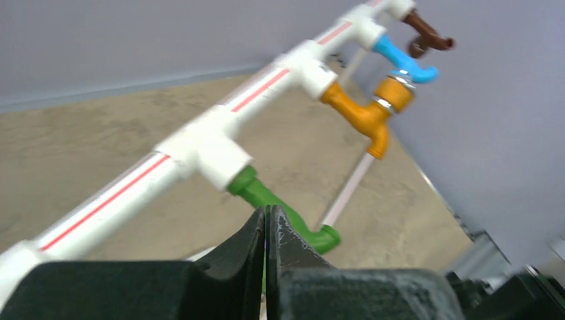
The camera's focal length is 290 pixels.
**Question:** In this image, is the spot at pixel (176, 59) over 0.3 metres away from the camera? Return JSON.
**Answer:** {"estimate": true}

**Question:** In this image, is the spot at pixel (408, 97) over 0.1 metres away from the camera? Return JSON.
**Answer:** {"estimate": true}

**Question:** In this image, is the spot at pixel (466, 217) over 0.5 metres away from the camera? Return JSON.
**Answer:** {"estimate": true}

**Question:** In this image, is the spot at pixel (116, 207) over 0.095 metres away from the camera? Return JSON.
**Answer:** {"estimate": true}

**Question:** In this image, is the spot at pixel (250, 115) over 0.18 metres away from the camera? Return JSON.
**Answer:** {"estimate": true}

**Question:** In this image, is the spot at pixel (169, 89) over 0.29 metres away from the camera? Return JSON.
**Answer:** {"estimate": true}

